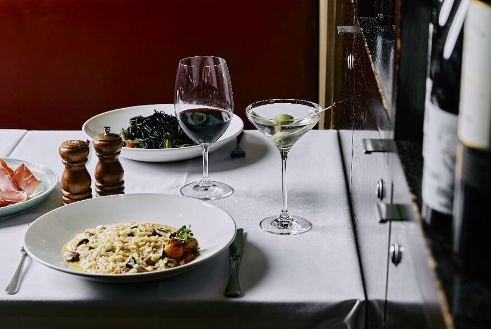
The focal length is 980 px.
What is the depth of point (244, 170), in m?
1.614
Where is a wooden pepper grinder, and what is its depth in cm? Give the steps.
Position in the image: (108, 164)
Edge pixels: (106, 126), (110, 194)
Size in pixels = sqrt((110 - 106)**2 + (194 - 126)**2) = 68 px
Real size ~ 10.3 cm
Distance from the camera = focal length * real size / size in pixels = 980 * 10.3 / 68 = 148.4 cm
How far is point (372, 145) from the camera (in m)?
1.112
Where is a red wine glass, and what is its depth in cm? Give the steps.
Position in the image: (204, 114)
Edge pixels: (202, 56), (207, 198)
Size in pixels = sqrt((207 - 202)**2 + (198 - 56)**2) = 142 px
Real size ~ 21.9 cm
Distance from the camera = focal length * real size / size in pixels = 980 * 21.9 / 142 = 151.1 cm
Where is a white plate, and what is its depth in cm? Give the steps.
Position in the image: (126, 212)
Edge pixels: (24, 237), (235, 223)
Size in pixels = sqrt((235 - 24)**2 + (237 - 223)**2) = 211 px
Real size ~ 29.7 cm
Distance from the camera = focal length * real size / size in pixels = 980 * 29.7 / 211 = 137.9 cm
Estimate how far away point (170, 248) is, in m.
1.251
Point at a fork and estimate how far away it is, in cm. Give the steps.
Position in the image: (17, 275)
Edge pixels: (10, 294), (25, 250)
Size in pixels = sqrt((25 - 10)**2 + (294 - 250)**2) = 46 px
Real size ~ 5.8 cm
Distance from the camera = focal length * real size / size in pixels = 980 * 5.8 / 46 = 123.6 cm
